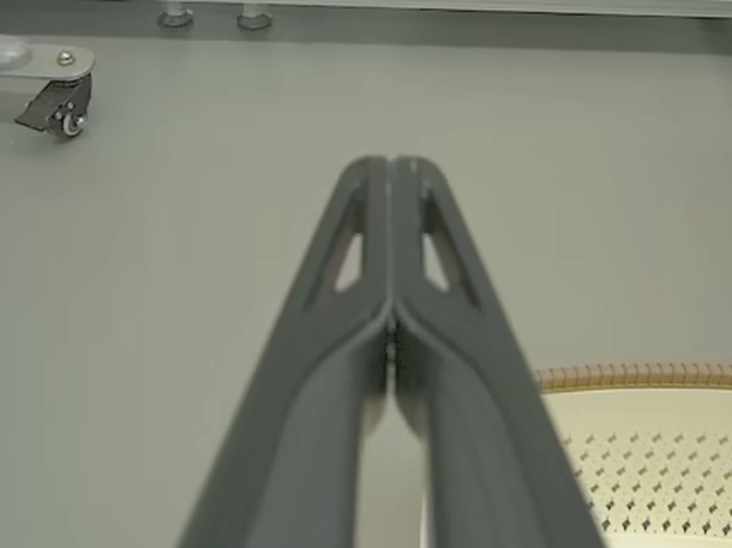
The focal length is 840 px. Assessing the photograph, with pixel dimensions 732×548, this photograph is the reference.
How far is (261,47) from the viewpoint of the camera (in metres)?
0.877

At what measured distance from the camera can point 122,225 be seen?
71.2cm

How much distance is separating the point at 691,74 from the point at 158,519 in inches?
26.64

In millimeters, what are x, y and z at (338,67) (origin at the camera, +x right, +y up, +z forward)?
(-27, 216, 859)

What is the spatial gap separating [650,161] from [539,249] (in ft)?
0.546

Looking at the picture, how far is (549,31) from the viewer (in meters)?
0.914

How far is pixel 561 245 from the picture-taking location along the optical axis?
2.342ft

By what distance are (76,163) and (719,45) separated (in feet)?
2.263

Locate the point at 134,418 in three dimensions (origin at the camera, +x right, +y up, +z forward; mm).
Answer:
(-159, -98, 604)

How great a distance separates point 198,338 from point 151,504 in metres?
0.127

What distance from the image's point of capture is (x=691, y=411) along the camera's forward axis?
1.566ft

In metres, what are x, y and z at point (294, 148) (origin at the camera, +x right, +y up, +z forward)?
(-0.066, 0.118, 0.780)

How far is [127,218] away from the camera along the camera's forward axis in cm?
71.7

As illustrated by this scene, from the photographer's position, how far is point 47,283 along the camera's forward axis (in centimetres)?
67.3

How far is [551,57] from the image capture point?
34.80 inches

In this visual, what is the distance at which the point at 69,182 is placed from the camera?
0.741 metres

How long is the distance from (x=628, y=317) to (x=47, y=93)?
0.527 meters
